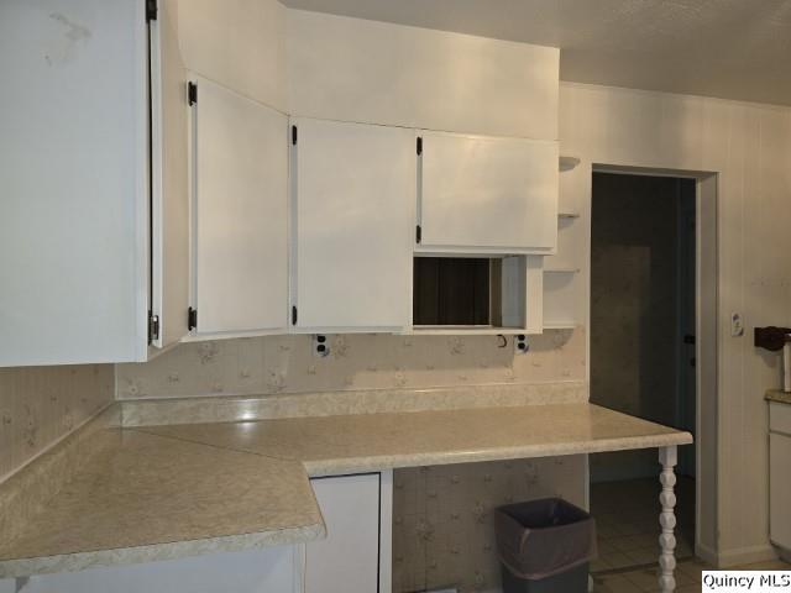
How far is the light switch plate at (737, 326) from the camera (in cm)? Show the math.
Opposite edges: (737, 312), (736, 337)
Actual span ~ 13.2 cm
Span in the image = sqrt((737 - 736)**2 + (337 - 312)**2) = 25 px
Focal length ~ 530 px
Depth = focal length * actual span / span in the image = 530 * 13.2 / 25 = 279.8 cm
